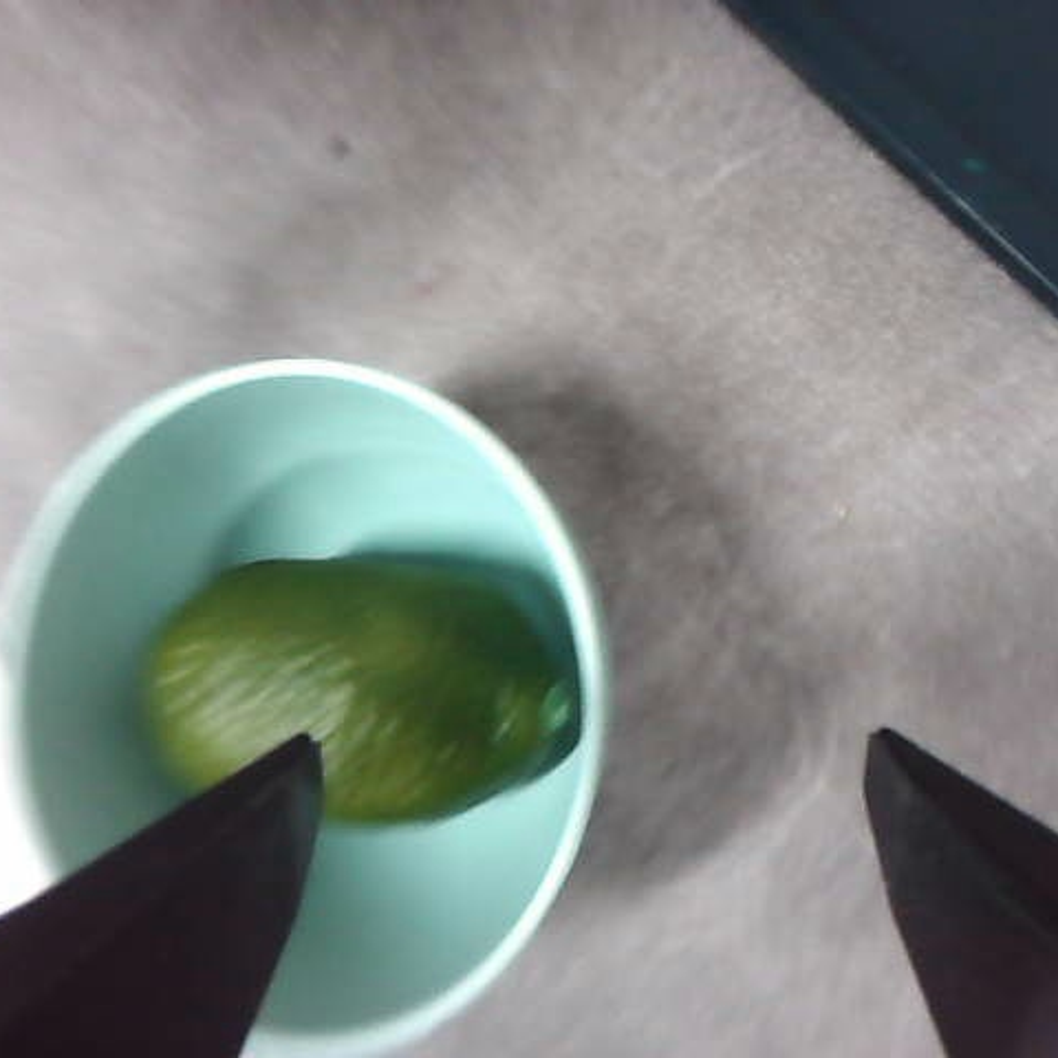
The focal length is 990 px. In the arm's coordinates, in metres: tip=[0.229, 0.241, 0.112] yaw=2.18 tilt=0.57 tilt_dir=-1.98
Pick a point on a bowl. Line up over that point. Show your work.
Bowl: pixel (307, 452)
Where the gripper would land: (726, 711)
Error right in the image ≈ -0.084 m
Error up in the image ≈ 0.053 m
Image right, in the arm's axes = (cos(yaw), sin(yaw)) = (cos(2.18), sin(2.18)) = (-0.572, 0.820)
Image up, in the arm's axes = (-sin(yaw), cos(yaw)) = (-0.820, -0.572)
Move = error right * image right + error up * image up = -0.084 * (-0.572, 0.820) + 0.053 * (-0.820, -0.572) = (0.005, -0.099) m
New position = tip + move = (0.229, 0.241) + (0.005, -0.099) = (0.234, 0.142) m
Length of the move = sqrt(0.005^2 + (-0.099)^2) = 0.099 m
Lined up already (within 0.02 m)? 0.099 >= 0.02, so no
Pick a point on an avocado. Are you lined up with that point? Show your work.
Avocado: pixel (342, 688)
Where the gripper would land: (726, 711)
Error right in the image ≈ -0.060 m
Error up in the image ≈ 0.005 m
Image right, in the arm's axes = (cos(yaw), sin(yaw)) = (cos(2.18), sin(2.18)) = (-0.572, 0.820)
Image up, in the arm's axes = (-sin(yaw), cos(yaw)) = (-0.820, -0.572)
Move = error right * image right + error up * image up = -0.060 * (-0.572, 0.820) + 0.005 * (-0.820, -0.572) = (0.030, -0.052) m
New position = tip + move = (0.229, 0.241) + (0.030, -0.052) = (0.259, 0.189) m
Length of the move = sqrt(0.030^2 + (-0.052)^2) = 0.060 m
Lined up (within 0.02 m)? 0.060 >= 0.02, so no
